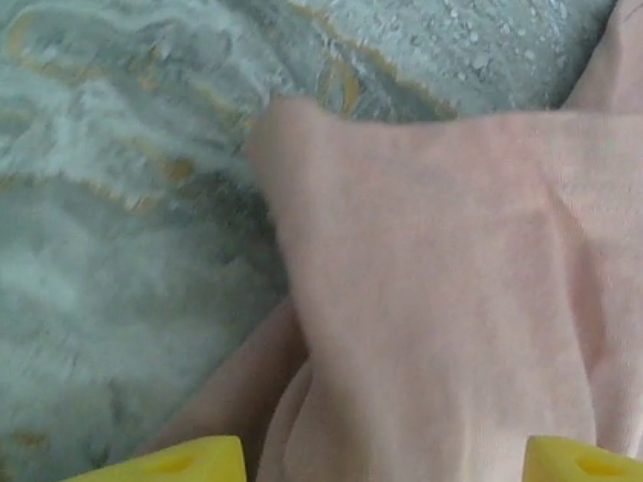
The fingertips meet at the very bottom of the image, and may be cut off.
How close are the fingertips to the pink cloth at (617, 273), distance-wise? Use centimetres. 9.6 centimetres.
